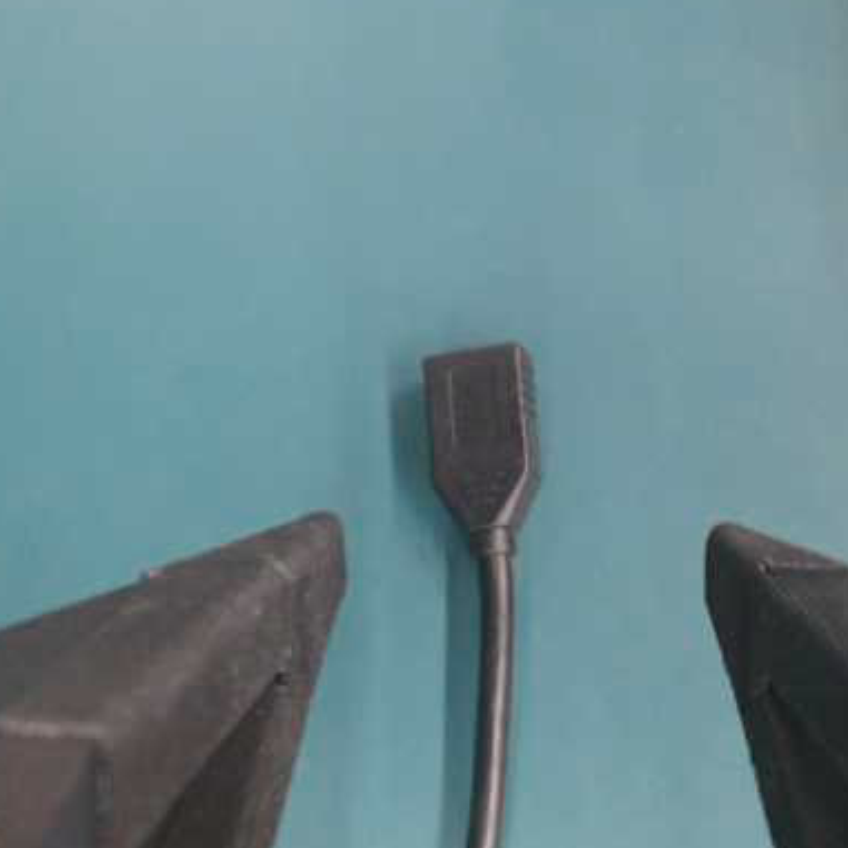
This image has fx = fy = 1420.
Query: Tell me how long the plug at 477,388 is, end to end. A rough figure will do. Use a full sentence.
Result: The span of the plug at 477,388 along its longest direction is 3cm.
